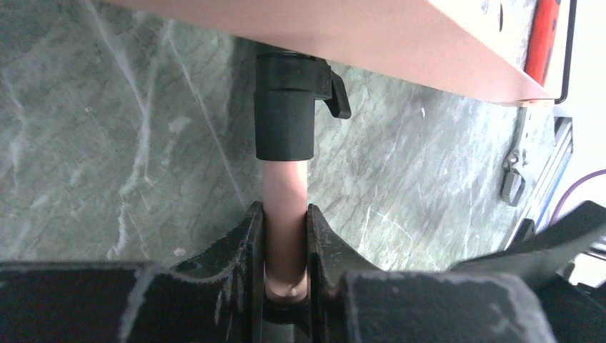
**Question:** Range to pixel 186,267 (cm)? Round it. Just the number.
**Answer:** 7

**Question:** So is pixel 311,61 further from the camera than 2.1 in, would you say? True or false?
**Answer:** True.

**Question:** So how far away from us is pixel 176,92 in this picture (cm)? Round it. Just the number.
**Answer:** 12

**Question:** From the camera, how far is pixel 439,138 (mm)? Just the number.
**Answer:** 248

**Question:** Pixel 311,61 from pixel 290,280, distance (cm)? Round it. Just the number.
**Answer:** 9

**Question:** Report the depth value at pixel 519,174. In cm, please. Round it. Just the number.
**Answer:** 34

